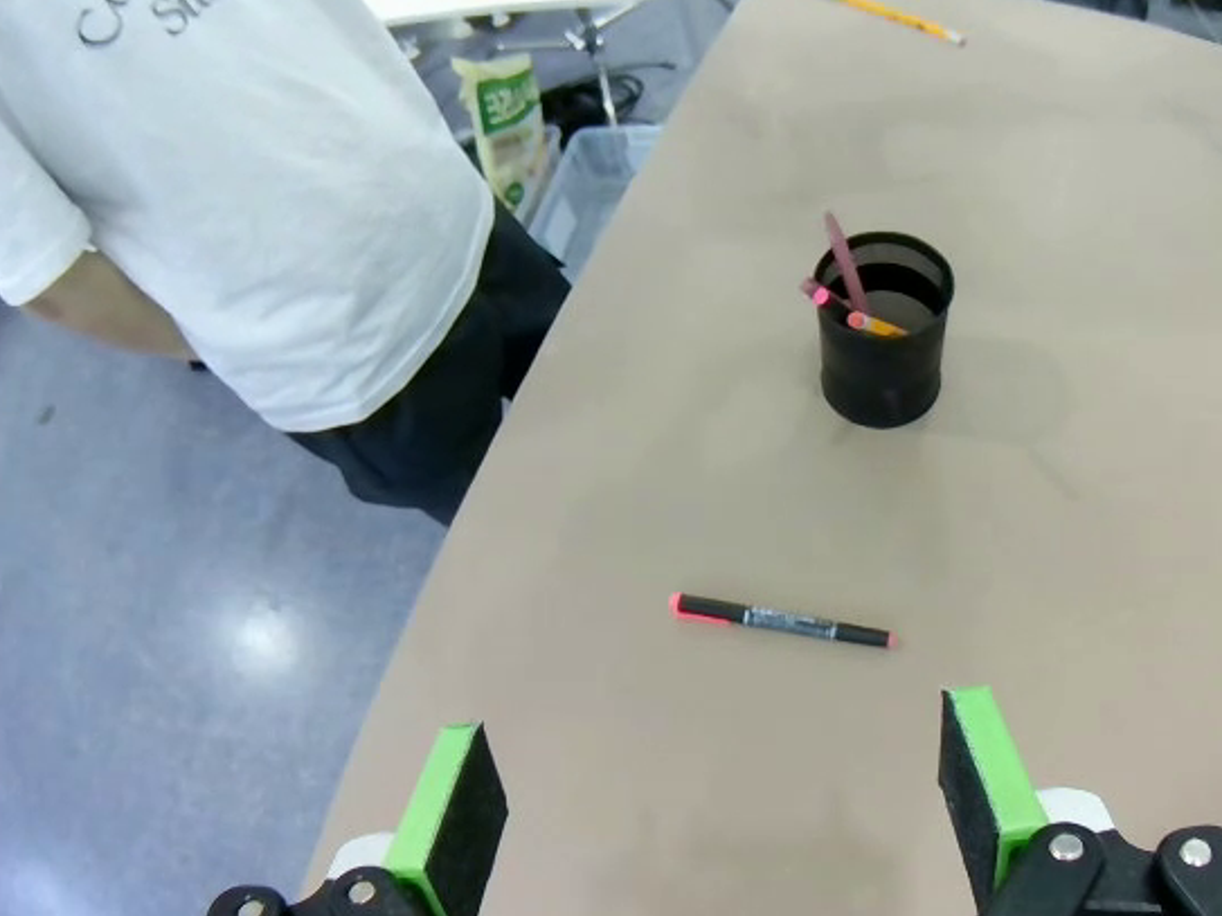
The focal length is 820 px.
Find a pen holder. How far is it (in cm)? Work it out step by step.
Position in the image: (881, 381)
Edges: (868, 426), (894, 234)
Size in the image = sqrt((894 - 868)**2 + (426 - 234)**2) = 194 px
Actual size ~ 12.5 cm
Distance = focal length * actual size / size in the image = 820 * 12.5 / 194 = 52.8 cm
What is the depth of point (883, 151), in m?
0.64
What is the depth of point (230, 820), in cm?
147.4
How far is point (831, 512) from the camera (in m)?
0.51
